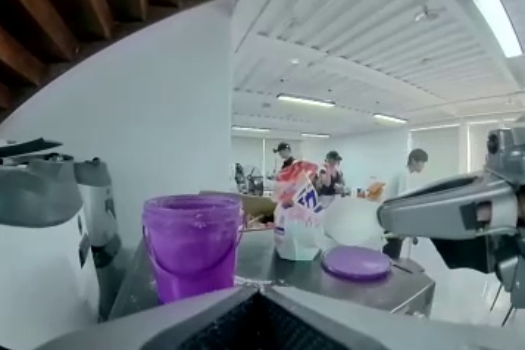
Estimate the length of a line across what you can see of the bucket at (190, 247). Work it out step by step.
Actual size ≈ 14.3 cm
Edges: (145, 250), (238, 243)
Size in pixels = √((238 - 145)² + (250 - 243)²) = 93 px
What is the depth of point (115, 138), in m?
1.32
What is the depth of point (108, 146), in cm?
130.3
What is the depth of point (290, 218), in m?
0.53
